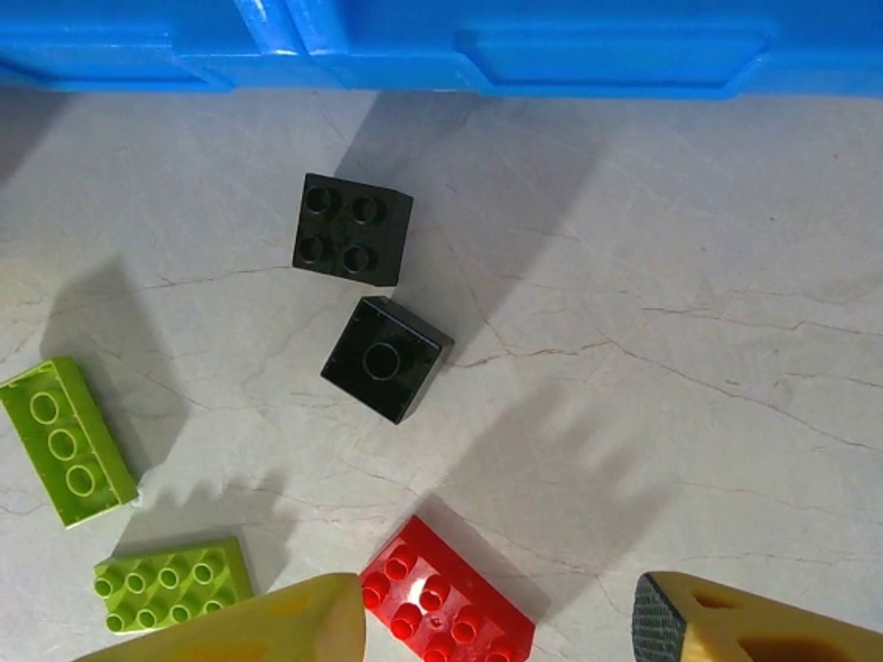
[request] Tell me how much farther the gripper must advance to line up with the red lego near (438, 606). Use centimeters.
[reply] 8.8 centimeters
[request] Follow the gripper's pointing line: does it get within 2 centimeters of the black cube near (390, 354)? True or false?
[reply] false
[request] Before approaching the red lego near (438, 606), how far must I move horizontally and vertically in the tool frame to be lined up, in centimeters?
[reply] left: 2.0 centimeters, then down: 9.4 centimeters
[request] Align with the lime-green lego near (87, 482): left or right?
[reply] left
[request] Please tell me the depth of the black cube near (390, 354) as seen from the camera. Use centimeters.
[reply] 20.3 centimeters
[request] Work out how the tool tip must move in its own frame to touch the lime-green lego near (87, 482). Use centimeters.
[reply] left: 16.8 centimeters, then down: 7.7 centimeters, then forward: 13.6 centimeters
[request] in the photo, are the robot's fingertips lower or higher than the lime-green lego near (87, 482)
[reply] lower
